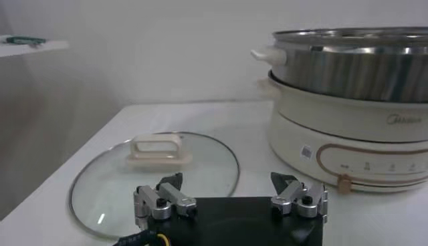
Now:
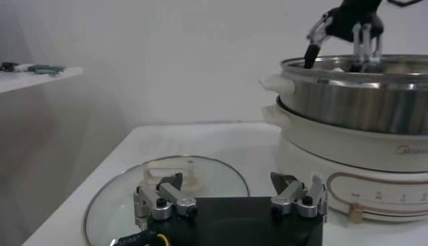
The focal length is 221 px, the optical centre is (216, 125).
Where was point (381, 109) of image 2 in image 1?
[375, 76]
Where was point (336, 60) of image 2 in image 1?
[331, 34]
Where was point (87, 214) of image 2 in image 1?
[73, 188]
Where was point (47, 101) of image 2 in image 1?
[31, 77]
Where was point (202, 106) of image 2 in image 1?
[194, 84]
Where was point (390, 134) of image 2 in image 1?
[382, 102]
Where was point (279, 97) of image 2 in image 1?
[271, 71]
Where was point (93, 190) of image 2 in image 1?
[80, 165]
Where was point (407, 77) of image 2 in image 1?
[404, 39]
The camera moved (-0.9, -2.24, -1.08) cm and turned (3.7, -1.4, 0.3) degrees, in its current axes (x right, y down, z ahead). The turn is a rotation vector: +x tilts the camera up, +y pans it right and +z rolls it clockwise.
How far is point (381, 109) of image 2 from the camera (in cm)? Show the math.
Same point in image 1: (375, 76)
Lens distortion: small
With the camera's turn undone = (375, 76) rotated by (-3.7, 1.4, -0.3) degrees = (381, 89)
Disparity in y = 89 - 109 = -20 px
Pixels from centre = 89 - 125 = -36 px
Depth = (focal length · move down - pixels from centre · move ahead) / disparity = (221 · (-2.24) - (-36) · (-1.08)) / (-20) = (-495.04 - 38.88) / (-20) = -533.92 / (-20) = 26.7 cm
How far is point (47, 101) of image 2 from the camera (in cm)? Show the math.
Same point in image 1: (31, 77)
Lens distortion: small
With the camera's turn undone = (31, 77) rotated by (-3.7, 1.4, -0.3) degrees = (42, 93)
Disparity in y = 93 - 101 = -8 px, too small to triangulate
Depth ≈ 71.4 cm
